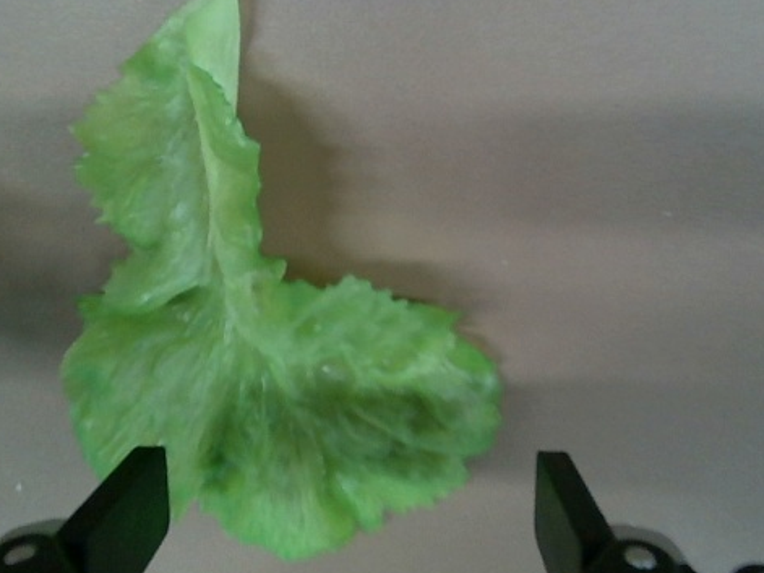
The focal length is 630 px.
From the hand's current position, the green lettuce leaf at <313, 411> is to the left.
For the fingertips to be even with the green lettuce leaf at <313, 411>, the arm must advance 0.02 metres.
